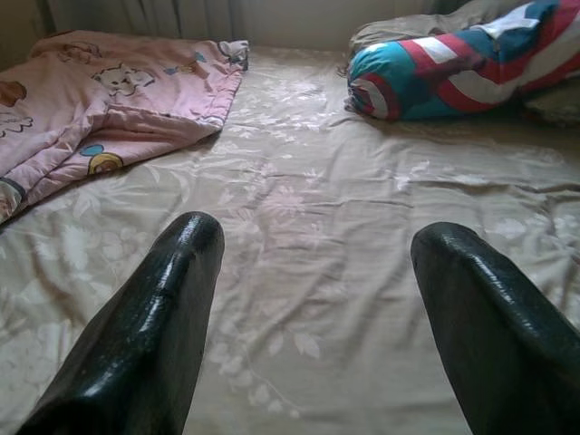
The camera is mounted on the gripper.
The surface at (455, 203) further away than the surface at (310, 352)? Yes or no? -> yes
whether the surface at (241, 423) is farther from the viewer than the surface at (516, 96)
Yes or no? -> no
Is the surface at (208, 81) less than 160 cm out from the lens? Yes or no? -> yes
